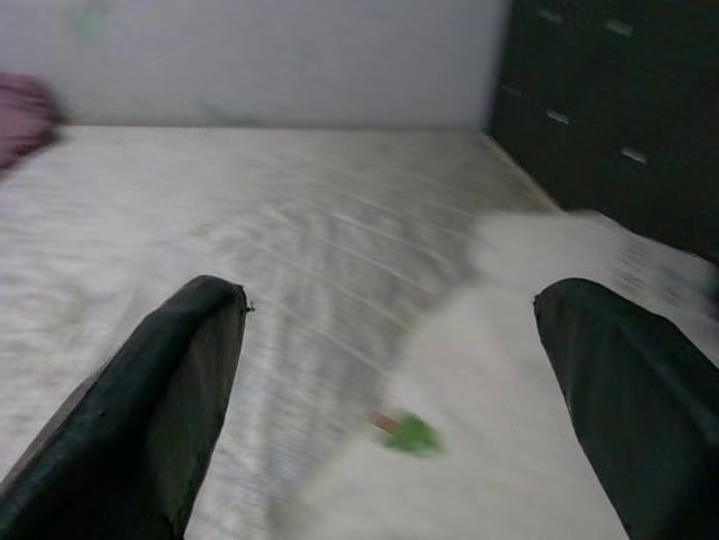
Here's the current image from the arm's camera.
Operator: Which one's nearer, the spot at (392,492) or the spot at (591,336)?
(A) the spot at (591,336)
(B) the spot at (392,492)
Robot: (A)
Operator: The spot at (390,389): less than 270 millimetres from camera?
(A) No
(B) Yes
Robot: (A)
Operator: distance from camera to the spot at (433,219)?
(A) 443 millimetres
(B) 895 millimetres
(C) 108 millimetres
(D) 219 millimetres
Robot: (B)
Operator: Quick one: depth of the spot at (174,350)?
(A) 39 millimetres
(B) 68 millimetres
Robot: (B)
